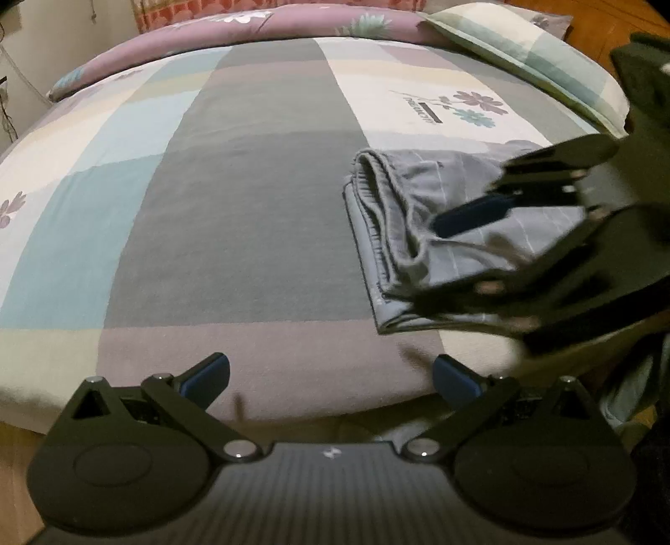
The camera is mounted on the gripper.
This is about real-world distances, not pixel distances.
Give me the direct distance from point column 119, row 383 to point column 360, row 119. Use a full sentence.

The distance of point column 119, row 383 from point column 360, row 119 is about 14.9 inches.

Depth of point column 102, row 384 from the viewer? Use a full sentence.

The estimated depth of point column 102, row 384 from the camera is 3.0 inches.

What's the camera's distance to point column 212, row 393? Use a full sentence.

From where the picture was taken, point column 212, row 393 is about 4.7 inches away.

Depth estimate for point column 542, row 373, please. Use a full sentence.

From where the picture was taken, point column 542, row 373 is about 7.2 inches away.

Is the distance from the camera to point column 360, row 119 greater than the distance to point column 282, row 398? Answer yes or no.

yes

